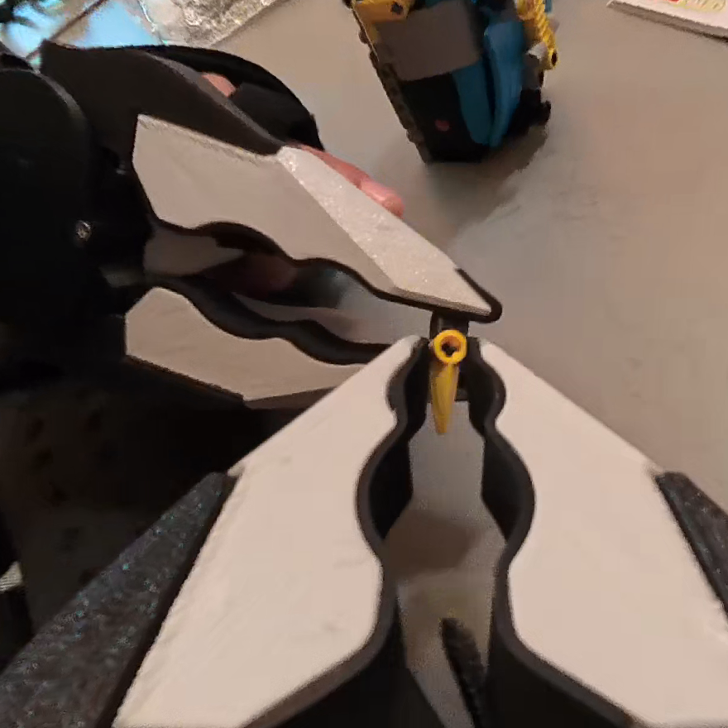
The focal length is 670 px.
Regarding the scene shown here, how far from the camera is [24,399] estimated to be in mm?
316

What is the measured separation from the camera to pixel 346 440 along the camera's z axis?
0.10 metres

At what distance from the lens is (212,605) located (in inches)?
3.02

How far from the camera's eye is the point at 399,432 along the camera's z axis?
0.341 ft

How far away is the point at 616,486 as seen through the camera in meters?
0.09

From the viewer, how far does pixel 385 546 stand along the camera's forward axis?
0.713ft

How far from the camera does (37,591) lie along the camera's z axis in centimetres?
24.8

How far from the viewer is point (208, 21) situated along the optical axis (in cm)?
48.1

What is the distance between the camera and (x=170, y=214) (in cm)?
18.4
